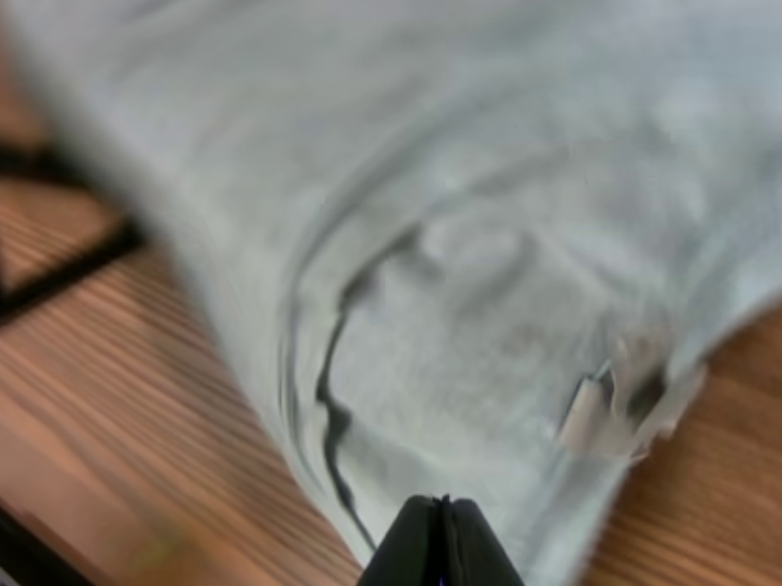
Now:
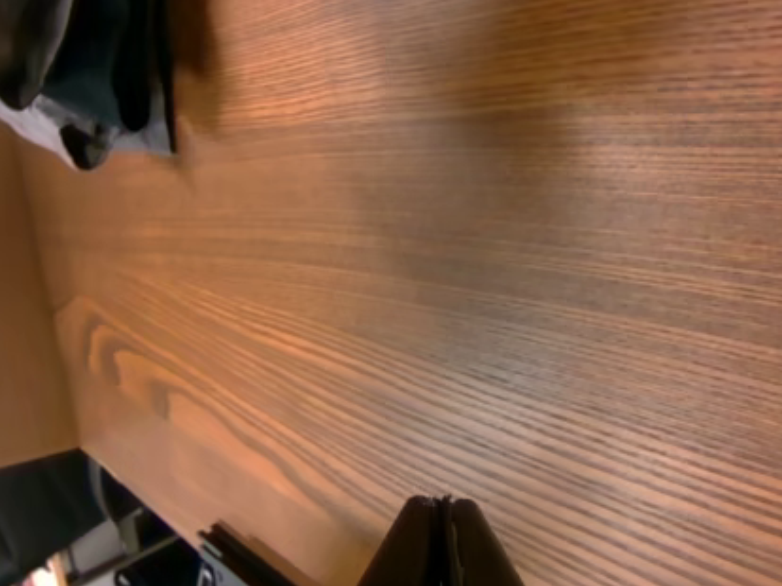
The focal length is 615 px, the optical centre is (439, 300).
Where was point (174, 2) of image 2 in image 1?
out of view
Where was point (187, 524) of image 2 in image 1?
out of view
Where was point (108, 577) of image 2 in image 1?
out of view
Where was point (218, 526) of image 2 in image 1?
out of view
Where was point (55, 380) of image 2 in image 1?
out of view
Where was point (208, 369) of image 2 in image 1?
out of view
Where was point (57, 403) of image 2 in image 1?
out of view
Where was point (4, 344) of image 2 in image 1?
out of view
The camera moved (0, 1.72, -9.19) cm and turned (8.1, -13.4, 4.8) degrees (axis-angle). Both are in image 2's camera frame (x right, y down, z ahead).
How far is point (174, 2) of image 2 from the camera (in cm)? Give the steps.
Same point in image 1: out of view, so can't triangulate
Depth by eye ~ 41.2 cm
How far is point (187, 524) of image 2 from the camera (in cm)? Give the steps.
Same point in image 1: out of view, so can't triangulate
Depth by eye ~ 62.0 cm
